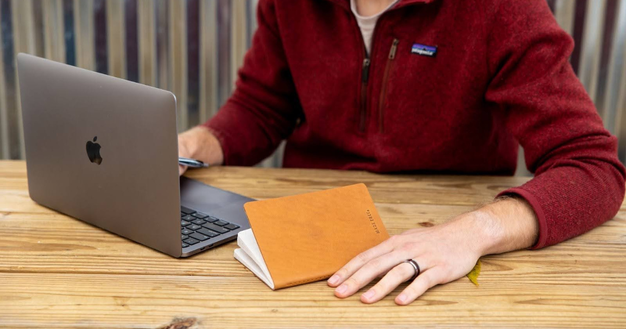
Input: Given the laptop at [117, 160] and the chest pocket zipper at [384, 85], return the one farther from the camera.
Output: the chest pocket zipper
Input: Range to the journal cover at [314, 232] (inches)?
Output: about 41.6 in
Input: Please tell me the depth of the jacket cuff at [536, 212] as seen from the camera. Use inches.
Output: about 45.1 in
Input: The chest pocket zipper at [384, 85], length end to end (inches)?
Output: about 5.6 in
